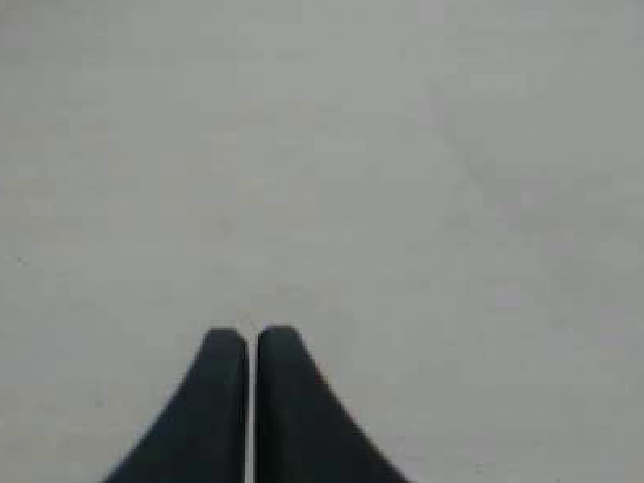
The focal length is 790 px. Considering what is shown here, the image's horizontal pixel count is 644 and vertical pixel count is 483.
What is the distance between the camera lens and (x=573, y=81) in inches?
19.77

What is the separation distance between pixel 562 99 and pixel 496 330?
0.197m

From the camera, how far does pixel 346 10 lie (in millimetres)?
574

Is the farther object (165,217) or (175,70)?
(175,70)

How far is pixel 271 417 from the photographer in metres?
0.094

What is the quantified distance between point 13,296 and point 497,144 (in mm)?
267

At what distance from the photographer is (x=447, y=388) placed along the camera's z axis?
325mm

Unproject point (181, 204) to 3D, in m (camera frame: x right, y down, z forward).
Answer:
(-0.072, -0.019, 0.404)

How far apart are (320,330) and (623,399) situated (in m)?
0.120

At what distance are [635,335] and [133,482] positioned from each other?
310 mm

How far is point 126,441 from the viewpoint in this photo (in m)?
0.302

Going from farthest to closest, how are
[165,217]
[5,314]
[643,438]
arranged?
1. [165,217]
2. [5,314]
3. [643,438]

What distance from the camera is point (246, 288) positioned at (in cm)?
36.2

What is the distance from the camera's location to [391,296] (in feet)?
1.185

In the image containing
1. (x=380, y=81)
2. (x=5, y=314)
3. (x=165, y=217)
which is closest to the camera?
(x=5, y=314)

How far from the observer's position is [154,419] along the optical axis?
0.310m

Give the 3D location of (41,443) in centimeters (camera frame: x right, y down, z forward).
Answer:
(-10.5, 7.5, 30.1)

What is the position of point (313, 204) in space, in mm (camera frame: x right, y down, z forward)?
(-4, -19, 407)

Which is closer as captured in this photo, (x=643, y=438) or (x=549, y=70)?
(x=643, y=438)

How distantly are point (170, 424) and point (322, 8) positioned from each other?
1.718ft

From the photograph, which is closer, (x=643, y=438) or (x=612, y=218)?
(x=643, y=438)

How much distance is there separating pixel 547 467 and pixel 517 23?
353mm

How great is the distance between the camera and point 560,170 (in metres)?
0.433
